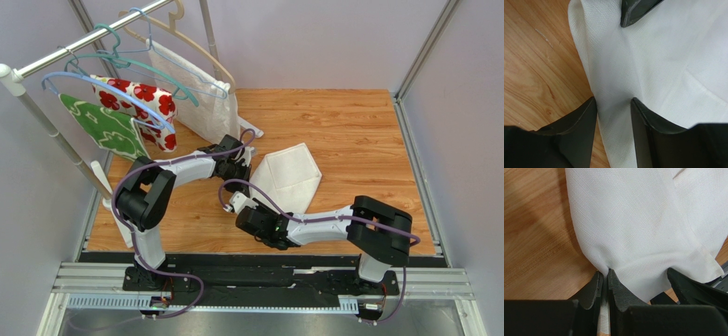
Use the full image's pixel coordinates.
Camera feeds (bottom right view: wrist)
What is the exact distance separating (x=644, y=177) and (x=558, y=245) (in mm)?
91

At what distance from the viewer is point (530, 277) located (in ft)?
0.40

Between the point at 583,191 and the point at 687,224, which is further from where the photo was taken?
the point at 687,224

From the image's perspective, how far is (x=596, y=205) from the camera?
4.61 inches

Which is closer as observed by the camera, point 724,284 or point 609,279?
point 609,279

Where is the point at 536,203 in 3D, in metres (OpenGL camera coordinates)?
(-0.055, 0.033, -0.100)

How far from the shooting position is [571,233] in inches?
4.84

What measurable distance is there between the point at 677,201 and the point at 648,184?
4.3cm

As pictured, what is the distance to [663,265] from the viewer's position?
182mm

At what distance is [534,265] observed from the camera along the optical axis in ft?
0.39

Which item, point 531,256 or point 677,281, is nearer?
point 531,256

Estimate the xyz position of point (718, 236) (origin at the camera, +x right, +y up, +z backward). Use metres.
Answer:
(0.145, 0.022, -0.222)

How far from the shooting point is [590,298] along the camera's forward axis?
0.08m

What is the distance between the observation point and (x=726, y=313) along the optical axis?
0.514 feet

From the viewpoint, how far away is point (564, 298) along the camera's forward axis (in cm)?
15.2

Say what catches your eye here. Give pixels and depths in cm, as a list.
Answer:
- cloth (644, 220): 14.7 cm

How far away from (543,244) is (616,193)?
7.0 cm
